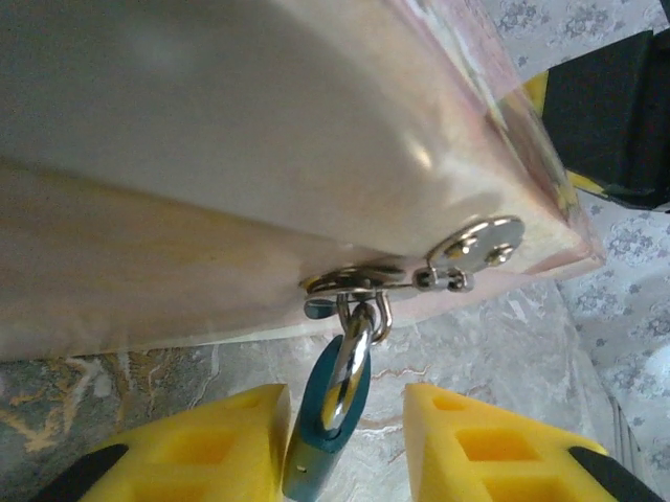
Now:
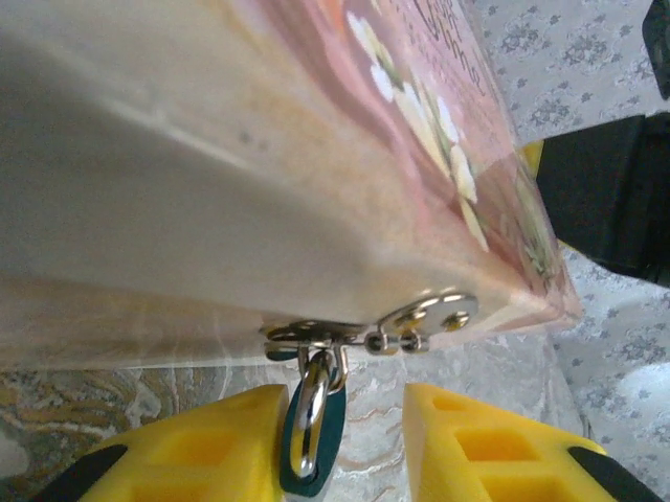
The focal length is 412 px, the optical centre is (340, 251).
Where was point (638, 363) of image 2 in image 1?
[665, 339]
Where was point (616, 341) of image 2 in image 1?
[640, 317]
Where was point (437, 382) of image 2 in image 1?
[453, 349]
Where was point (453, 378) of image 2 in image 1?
[471, 346]
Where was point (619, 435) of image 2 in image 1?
[651, 416]
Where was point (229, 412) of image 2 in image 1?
on the gripper
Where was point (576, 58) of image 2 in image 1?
[577, 30]
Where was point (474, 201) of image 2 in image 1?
moved
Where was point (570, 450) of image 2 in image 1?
on the gripper
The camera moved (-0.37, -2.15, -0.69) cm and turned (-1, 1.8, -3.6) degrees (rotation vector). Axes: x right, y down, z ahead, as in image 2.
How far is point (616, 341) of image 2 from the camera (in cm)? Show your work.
In image 1: (640, 317)
Lens distortion: small
Without the rotation = (640, 317) rotated by (1, -1.8, 3.6) degrees = (615, 326)
Shift in y = 326 - 341 = -15 px
Pixels from centre = 326 - 251 = 75 px
Depth = (focal length · move down - pixels from centre · move ahead) / shift = (412 · (-2.15) - 75 · (-0.69)) / (-15) = (-885.8 - (-51.75)) / (-15) = -834.05 / (-15) = 55.6 cm
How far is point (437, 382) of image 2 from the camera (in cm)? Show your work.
In image 1: (453, 349)
Lens distortion: small
Without the rotation = (453, 349) rotated by (1, -1.8, 3.6) degrees = (433, 347)
Shift in y = 347 - 382 = -35 px
Pixels from centre = 347 - 251 = 96 px
Depth = (focal length · move down - pixels from centre · move ahead) / shift = (412 · (-2.15) - 96 · (-0.69)) / (-35) = (-885.8 - (-66.24)) / (-35) = -819.56 / (-35) = 23.4 cm
